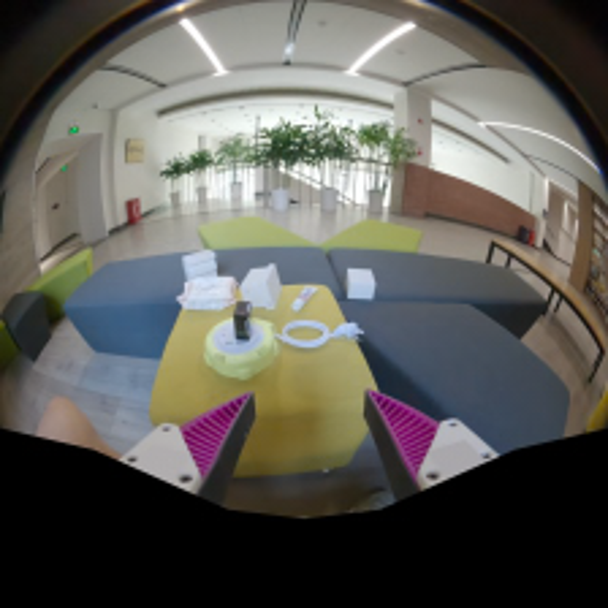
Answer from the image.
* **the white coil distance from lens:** 50.8 centimetres
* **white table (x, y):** No white table visible
